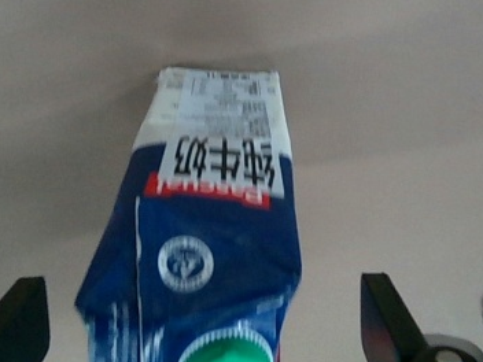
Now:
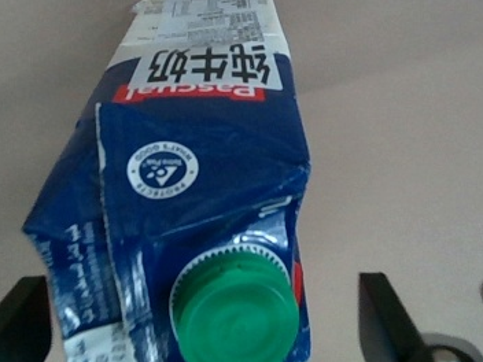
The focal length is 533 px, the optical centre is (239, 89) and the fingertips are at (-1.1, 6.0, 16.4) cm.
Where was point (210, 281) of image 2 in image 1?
[211, 361]
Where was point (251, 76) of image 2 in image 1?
[260, 178]
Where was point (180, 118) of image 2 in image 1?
[201, 218]
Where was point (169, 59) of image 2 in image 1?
[191, 150]
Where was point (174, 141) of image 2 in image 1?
[196, 237]
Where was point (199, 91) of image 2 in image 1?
[217, 192]
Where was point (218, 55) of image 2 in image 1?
[233, 151]
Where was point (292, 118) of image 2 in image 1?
[290, 226]
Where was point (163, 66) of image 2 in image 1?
[187, 157]
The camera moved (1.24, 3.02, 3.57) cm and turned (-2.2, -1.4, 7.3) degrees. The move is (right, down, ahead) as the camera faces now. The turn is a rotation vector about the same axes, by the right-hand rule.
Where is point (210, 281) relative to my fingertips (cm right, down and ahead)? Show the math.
Same point in image 1: (211, 361)
Lens distortion: small
With the camera's turn undone = (211, 361) rotated by (2.2, 1.4, -7.3) degrees = (257, 336)
Shift in y = 336 − 281 = 55 px
Pixels from centre = 336 − 89 = 247 px
Depth = (focal length × move down − pixels from centre × move ahead) / shift = (533 × 3.02 − 247 × 3.57) / 55 = (1609.66 − 881.79) / 55 = 727.87 / 55 = 13.2 cm
Right of the camera = (x − centre x) × depth / focal length = (210 − 239) × 13.2 / 533 = -0.7 cm
Down from the camera = (y − centre y) × depth / focal length = (281 − 89) × 13.2 / 533 = 4.8 cm
Offset = (right, down, depth) − fingertips = (-0.7, 4.8, 13.2) − (-1.1, 6.0, 16.4) = (0.4, -1.2, -3.2) cm
Would closing now pinch that exact spot? maybe
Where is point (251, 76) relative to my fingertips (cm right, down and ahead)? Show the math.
Same point in image 1: (260, 178)
Lens distortion: small
With the camera's turn undone = (260, 178) rotated by (2.2, 1.4, -7.3) degrees = (283, 153)
Shift in y = 153 − 76 = 77 px
Pixels from centre = 153 − 89 = 64 px
Depth = (focal length × move down − pixels from centre × move ahead) / shift = (533 × 3.02 − 64 × 3.57) / 77 = (1609.66 − 228.48) / 77 = 1381.18 / 77 = 17.9 cm
Right of the camera = (x − centre x) × depth / focal length = (251 − 239) × 17.9 / 533 = 0.4 cm
Down from the camera = (y − centre y) × depth / focal length = (76 − 89) × 17.9 / 533 = -0.4 cm
Offset = (right, down, depth) − fingertips = (0.4, -0.4, 17.9) − (-1.1, 6.0, 16.4) = (1.5, -6.4, 1.5) cm
Would closing now pinch that exact spot? no
